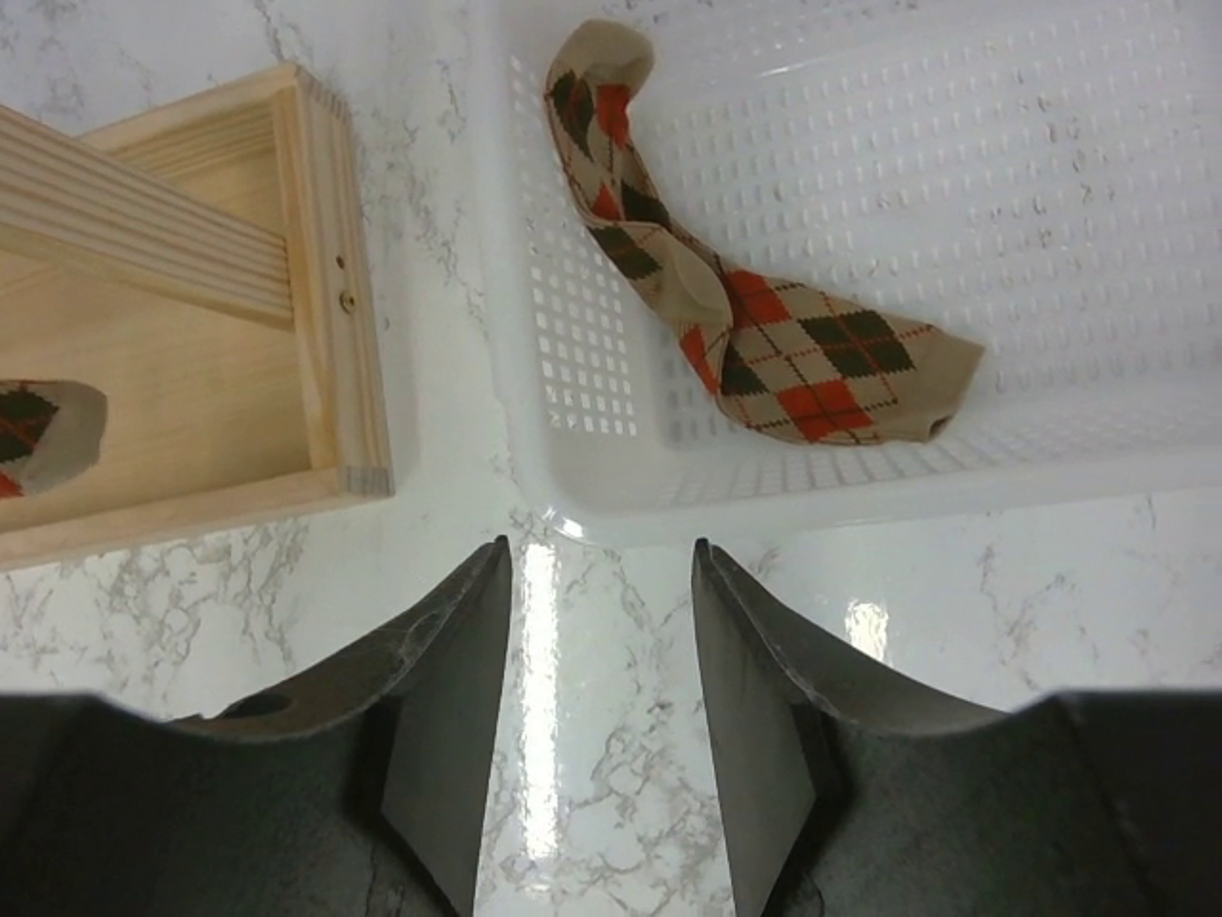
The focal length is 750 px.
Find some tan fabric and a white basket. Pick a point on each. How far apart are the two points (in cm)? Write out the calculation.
Tan fabric: at (804, 363), depth ~ 35.6 cm
White basket: at (990, 170), depth ~ 35.0 cm
Gap in the image plane ~ 12.6 cm
Depth gap = 35.6 - 35.0 = 0.6 cm
Distance = sqrt(gap in the image plane**2 + depth gap**2) = sqrt(12.6**2 + 0.6**2) = 12.6 cm
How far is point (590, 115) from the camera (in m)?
0.354
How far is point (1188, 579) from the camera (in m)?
0.322
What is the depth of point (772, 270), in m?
0.372
